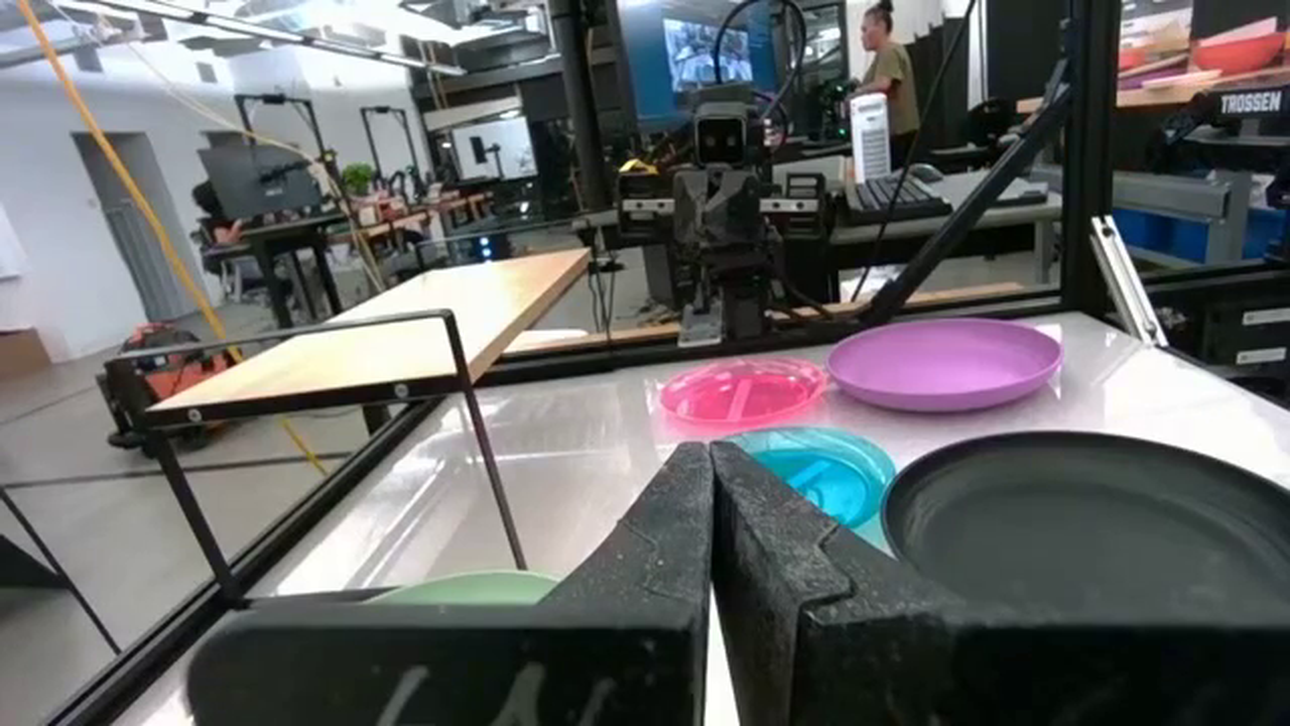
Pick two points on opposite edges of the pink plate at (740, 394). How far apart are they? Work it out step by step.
Actual span ≈ 15.5 cm
Edges: (662, 393), (821, 393)
Span in the image = 821 − 662 = 159 px
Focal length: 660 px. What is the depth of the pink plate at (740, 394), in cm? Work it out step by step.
Depth = focal length × actual span / span in the image = 660 × 15.5 / 159 = 64.3 cm
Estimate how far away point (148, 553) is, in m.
2.25
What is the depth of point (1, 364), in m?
4.19
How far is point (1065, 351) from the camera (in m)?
0.60
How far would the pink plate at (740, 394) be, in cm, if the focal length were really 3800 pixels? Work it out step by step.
Depth = focal length × actual span / span in the image = 3800 × 15.5 / 159 = 370.4 cm
